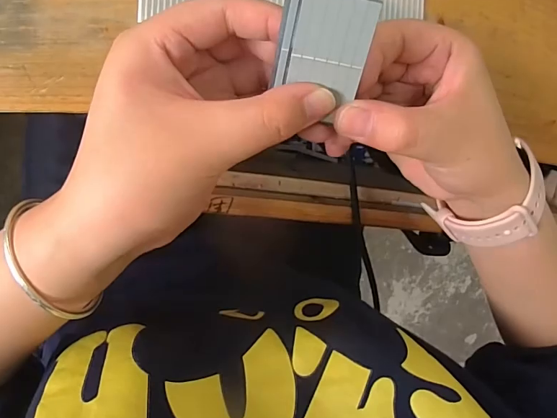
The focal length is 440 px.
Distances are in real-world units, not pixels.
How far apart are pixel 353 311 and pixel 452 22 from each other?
0.186 m

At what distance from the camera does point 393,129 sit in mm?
157

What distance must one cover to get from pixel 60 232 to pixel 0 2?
0.144 m

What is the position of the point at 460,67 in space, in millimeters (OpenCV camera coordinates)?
(79, -61, 172)

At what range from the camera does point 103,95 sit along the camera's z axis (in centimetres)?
14.7

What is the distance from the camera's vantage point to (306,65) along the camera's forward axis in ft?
0.494

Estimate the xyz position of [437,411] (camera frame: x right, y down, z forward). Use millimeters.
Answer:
(80, 100, 194)

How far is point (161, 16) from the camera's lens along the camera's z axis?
5.58 inches

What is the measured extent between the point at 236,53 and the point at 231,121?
4.5cm

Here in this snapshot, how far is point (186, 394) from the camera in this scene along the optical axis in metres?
0.185

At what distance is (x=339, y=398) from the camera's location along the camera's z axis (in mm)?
203

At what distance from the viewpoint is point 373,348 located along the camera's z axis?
22.5 centimetres

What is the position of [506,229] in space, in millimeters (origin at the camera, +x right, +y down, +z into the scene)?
(117, 10, 205)

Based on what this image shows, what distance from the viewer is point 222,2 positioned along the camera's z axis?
0.476ft

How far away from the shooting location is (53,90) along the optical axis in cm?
21.0
